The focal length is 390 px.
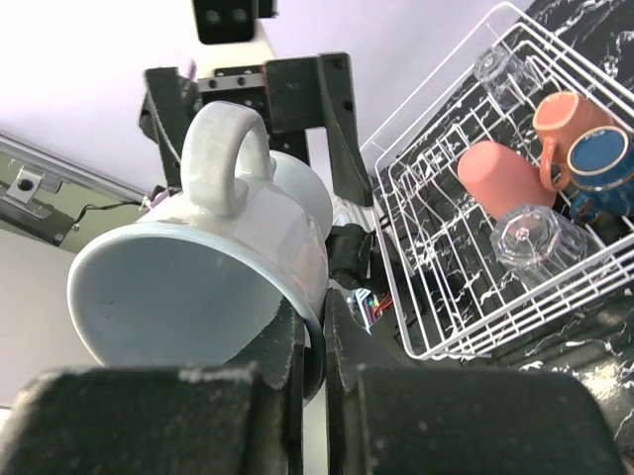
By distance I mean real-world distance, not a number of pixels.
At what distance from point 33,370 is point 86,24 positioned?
1938mm

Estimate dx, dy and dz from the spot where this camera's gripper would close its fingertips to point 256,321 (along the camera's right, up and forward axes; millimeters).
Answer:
(-26, -15, 17)

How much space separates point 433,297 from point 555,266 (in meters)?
0.23

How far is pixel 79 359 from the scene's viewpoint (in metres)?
2.10

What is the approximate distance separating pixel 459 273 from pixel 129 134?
0.65 metres

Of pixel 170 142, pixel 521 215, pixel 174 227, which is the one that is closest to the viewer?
pixel 174 227

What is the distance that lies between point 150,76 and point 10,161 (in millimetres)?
719

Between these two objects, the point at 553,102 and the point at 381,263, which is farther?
the point at 381,263

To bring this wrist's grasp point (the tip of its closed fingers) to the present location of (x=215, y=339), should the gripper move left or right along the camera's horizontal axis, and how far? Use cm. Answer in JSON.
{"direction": "left", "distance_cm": 4.3}

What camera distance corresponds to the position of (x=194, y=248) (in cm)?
15.7

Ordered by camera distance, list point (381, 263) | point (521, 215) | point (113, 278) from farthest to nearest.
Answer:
point (381, 263)
point (521, 215)
point (113, 278)

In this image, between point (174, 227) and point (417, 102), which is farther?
point (417, 102)

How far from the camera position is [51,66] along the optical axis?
0.65m

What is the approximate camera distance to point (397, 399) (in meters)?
0.03

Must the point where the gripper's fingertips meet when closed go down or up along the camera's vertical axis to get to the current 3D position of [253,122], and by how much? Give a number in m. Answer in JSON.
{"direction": "up", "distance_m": 0.058}

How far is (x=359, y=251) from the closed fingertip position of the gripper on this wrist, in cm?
42.9

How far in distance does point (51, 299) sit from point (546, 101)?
8.405ft

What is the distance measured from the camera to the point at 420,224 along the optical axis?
66.1cm

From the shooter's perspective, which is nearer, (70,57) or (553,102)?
(553,102)

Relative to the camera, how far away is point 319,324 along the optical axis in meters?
0.11

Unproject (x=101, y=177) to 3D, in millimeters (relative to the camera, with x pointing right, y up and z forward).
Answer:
(-448, 131, 786)

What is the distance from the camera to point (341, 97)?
263 mm

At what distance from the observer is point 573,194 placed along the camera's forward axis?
461 millimetres

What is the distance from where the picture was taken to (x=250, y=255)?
0.359ft

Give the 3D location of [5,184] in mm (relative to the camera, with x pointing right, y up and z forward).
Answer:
(-636, 116, 773)

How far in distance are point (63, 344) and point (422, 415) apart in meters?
2.54

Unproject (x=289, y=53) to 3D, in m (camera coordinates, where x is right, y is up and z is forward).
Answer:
(-0.056, 0.338, 0.695)
